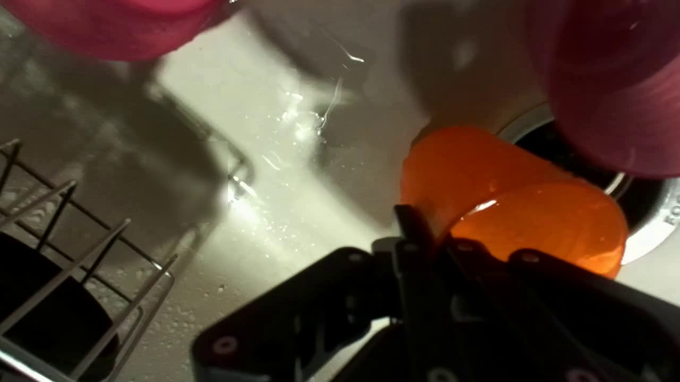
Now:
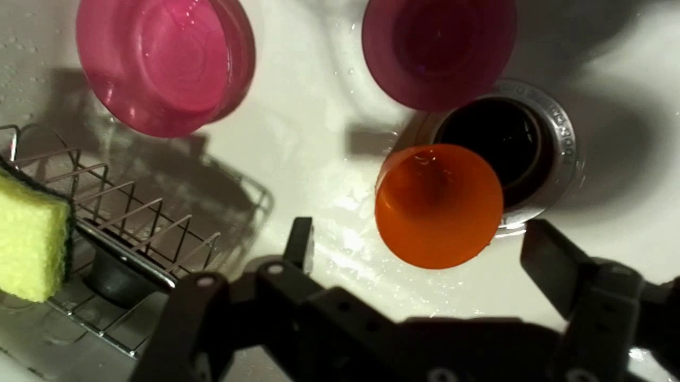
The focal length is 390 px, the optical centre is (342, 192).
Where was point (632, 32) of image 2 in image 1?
out of view
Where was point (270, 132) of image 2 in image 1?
[270, 77]
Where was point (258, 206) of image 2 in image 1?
[229, 177]
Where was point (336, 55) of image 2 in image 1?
out of view
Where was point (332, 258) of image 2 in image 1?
hidden
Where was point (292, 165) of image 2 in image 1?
[295, 134]
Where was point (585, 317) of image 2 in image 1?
on the gripper
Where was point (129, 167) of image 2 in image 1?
[16, 73]
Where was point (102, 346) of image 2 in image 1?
out of view
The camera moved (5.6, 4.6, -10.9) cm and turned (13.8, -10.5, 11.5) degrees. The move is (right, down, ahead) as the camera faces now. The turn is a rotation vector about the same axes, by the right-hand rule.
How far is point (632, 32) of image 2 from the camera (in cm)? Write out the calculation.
Match in image 1: out of view, so can't triangulate
Depth ≈ 24.0 cm
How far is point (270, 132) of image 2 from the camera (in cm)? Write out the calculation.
Match in image 1: (270, 77)
Lens distortion: small
Without the rotation = (270, 77) rotated by (-13.8, 10.5, -11.5) degrees = (332, 184)
Disparity in x = 332 − 270 = 62 px
Pixels from centre = 332 − 342 = -10 px
Depth = (focal length × move right − pixels from centre × move ahead) / disparity = (390 × 5.6 − (-10) × (-10.9)) / 62 = (2184 − 109) / 62 = 2075 / 62 = 33.5 cm
